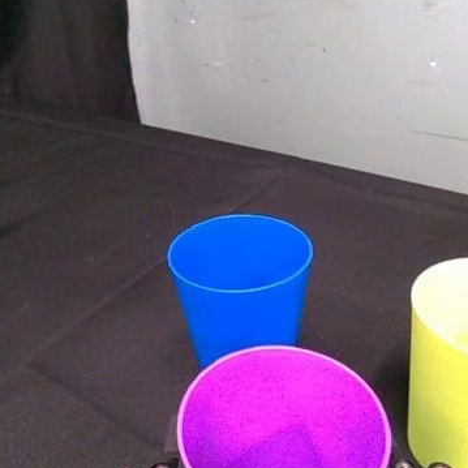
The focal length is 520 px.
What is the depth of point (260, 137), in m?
0.867
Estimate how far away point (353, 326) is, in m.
0.306
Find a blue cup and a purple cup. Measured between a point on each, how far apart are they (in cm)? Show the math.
Blue cup: at (237, 265), depth ≈ 26.5 cm
Purple cup: at (284, 432), depth ≈ 18.3 cm
Gap across the image ≈ 6.4 cm
Depth gap = 26.5 - 18.3 = 8.2 cm
Total distance = √(gap across the image² + depth gap²) = √(6.4² + 8.2²) = 10.4 cm
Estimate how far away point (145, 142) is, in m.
0.574
